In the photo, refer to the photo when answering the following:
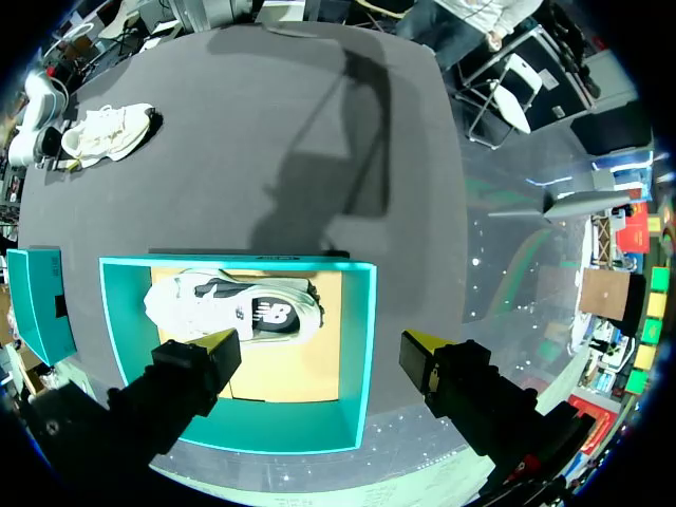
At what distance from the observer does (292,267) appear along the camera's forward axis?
23.0 cm

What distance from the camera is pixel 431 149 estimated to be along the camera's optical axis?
0.407m

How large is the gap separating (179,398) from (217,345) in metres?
0.034

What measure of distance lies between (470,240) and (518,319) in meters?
1.128

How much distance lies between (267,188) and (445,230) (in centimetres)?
35.2

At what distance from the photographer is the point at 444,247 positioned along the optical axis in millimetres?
418

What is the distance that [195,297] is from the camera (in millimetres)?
263

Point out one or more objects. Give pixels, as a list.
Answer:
- table shoe [107, 132]

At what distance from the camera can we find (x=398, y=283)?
0.400 meters

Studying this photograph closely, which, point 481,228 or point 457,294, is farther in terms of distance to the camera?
point 481,228

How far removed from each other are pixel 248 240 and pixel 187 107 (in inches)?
12.76

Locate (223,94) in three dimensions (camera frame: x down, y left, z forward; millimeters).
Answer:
(-320, 217, 329)

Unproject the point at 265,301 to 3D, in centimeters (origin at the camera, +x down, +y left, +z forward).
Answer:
(7.1, 9.5, 31.1)

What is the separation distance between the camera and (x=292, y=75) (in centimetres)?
35.0

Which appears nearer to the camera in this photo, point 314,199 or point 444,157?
point 314,199

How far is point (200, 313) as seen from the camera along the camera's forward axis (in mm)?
257

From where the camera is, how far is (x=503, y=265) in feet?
4.677

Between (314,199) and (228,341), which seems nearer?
(228,341)
